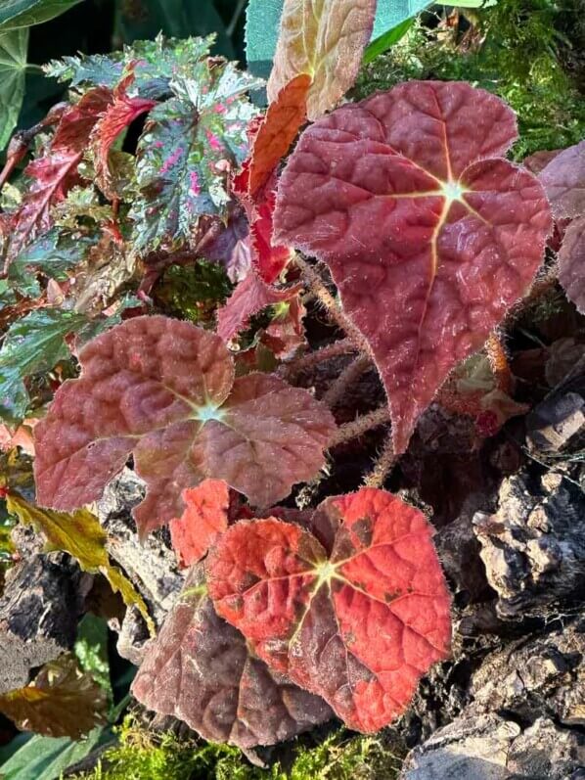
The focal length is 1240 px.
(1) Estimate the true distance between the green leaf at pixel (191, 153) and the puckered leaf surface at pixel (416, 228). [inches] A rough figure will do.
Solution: About 4 in.
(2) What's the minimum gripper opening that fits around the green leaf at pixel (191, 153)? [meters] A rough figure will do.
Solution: About 0.03 m.
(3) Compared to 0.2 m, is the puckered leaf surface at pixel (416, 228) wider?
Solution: No.
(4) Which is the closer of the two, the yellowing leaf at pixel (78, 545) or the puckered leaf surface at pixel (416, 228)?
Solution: The puckered leaf surface.
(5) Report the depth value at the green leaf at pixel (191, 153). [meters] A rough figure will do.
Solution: About 0.40 m.
